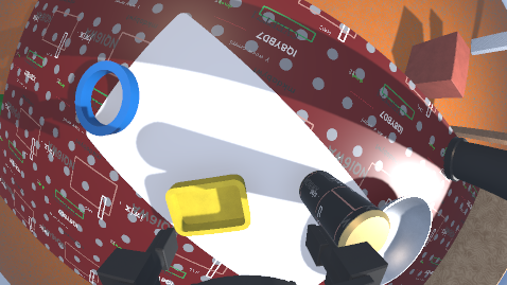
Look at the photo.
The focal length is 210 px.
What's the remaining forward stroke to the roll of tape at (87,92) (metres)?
0.129 metres or so.
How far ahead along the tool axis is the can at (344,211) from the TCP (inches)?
1.0 inches in the pointing direction.
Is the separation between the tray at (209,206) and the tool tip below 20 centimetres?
yes
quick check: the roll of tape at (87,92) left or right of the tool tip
Left, no doubt.
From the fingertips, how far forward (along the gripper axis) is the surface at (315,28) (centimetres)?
Estimated 13.7 centimetres.
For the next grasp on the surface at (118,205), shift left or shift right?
The answer is left.
